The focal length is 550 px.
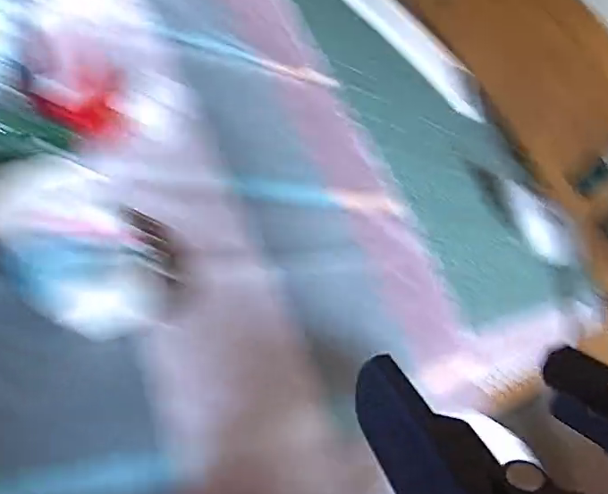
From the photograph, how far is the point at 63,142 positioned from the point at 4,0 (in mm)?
112

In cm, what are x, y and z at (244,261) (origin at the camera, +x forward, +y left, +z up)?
(41.2, 4.5, -1.1)

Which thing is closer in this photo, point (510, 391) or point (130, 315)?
point (130, 315)

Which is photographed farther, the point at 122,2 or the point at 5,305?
the point at 122,2

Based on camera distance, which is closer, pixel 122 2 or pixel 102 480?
pixel 102 480

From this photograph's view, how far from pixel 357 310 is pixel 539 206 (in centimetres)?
67.4

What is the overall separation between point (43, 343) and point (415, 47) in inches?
50.83

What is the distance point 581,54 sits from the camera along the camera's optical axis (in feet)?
4.401

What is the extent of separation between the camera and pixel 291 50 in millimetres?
723

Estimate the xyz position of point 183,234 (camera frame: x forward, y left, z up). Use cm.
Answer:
(38.1, 8.4, 0.9)

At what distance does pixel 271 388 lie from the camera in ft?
1.189

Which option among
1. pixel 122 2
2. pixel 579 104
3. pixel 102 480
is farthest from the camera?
pixel 579 104

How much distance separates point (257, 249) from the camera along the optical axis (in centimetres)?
43.2

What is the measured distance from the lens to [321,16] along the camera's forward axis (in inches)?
37.55

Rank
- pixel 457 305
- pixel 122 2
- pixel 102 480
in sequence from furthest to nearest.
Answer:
pixel 457 305, pixel 122 2, pixel 102 480

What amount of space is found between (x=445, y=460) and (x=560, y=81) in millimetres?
1568

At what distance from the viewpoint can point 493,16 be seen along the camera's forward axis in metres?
1.529

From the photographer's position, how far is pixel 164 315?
329mm

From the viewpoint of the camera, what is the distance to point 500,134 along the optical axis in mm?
1475

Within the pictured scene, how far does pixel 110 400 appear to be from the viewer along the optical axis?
10.71 inches

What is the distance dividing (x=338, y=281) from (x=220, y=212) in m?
0.129

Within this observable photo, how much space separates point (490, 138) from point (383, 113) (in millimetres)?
619

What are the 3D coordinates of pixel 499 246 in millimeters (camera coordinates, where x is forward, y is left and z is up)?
(900, -338, -3)
